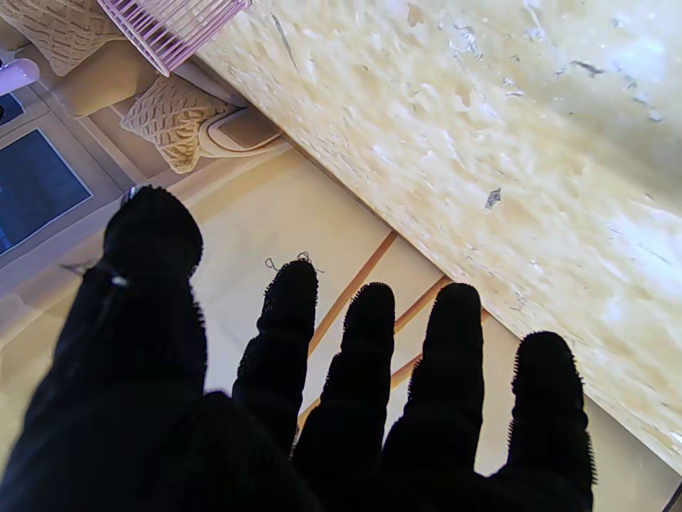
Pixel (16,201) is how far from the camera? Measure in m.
0.598 metres

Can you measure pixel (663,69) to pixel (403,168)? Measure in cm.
22.7 centimetres

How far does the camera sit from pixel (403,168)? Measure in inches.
13.9 inches

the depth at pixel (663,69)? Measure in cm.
13.2 centimetres

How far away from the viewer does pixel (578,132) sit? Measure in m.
0.177 metres

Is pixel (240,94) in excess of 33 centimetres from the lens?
yes

